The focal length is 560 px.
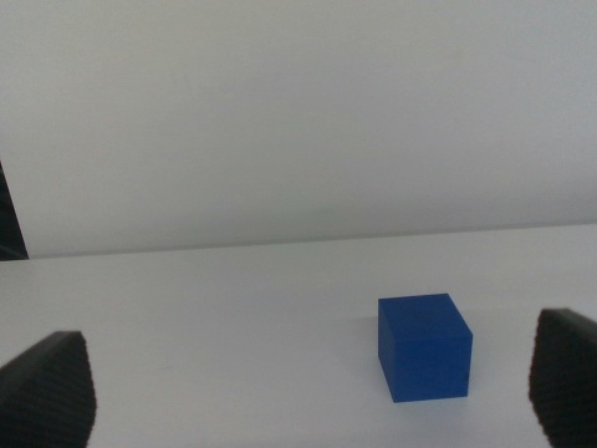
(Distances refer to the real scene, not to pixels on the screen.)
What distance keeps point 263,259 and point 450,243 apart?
19.3cm

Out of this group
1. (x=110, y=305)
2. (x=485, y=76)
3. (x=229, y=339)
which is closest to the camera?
(x=229, y=339)

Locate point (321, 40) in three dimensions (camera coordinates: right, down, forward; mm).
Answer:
(23, -180, 554)

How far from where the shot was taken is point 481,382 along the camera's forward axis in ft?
1.281

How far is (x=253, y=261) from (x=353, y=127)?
17.6cm

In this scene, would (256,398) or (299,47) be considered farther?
(299,47)

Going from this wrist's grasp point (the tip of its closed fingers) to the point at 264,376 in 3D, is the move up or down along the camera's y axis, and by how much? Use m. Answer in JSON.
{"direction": "down", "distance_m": 0.081}

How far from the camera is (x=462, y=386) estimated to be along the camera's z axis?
14.57 inches

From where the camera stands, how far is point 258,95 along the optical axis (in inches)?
22.56

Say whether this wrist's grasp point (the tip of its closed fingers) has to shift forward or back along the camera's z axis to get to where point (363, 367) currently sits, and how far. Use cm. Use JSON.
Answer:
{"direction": "forward", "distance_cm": 29.2}

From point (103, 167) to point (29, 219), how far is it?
0.107 meters

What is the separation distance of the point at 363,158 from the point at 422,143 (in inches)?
2.52

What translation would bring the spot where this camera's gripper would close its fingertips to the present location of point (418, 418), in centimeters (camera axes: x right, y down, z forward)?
(7.4, 9.6, 24.4)

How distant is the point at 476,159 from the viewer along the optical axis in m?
0.616

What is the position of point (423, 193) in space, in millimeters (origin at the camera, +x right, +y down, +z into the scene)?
(139, -34, 629)

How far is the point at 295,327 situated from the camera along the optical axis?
1.503 ft

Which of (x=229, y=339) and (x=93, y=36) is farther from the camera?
(x=93, y=36)

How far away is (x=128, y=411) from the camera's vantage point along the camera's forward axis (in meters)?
0.382

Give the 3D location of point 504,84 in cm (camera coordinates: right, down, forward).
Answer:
(21.1, -14.4, 58.2)

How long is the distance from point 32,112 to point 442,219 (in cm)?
45.1

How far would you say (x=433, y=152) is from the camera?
1.999 ft

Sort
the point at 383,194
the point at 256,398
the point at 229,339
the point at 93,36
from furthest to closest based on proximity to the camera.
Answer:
the point at 383,194 → the point at 93,36 → the point at 229,339 → the point at 256,398

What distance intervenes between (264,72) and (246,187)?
4.89 inches

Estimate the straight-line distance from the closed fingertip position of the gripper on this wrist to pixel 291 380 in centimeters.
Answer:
29.5

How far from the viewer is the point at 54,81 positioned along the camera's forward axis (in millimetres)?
558

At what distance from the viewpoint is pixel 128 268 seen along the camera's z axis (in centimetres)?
56.7

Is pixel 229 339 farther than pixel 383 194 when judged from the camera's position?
No
